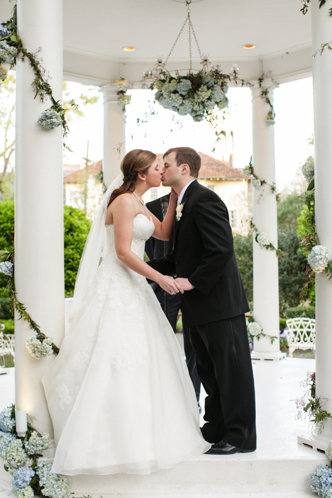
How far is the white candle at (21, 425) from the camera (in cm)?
356.1
